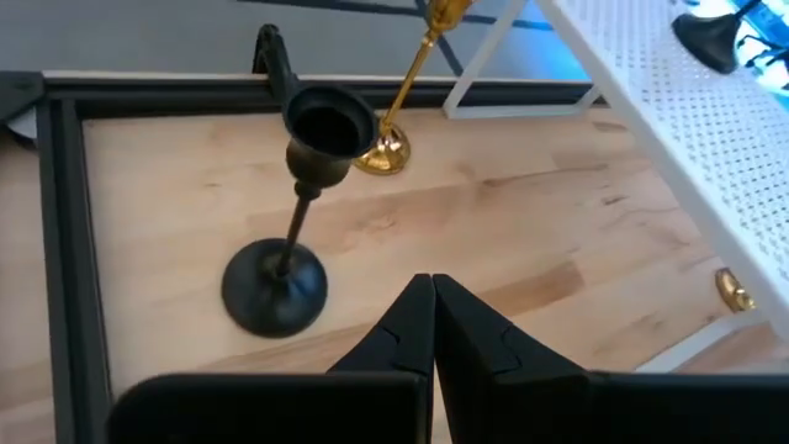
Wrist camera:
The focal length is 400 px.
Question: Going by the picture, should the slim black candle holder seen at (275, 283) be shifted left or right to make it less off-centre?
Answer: right

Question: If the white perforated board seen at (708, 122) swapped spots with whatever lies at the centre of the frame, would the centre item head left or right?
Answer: right

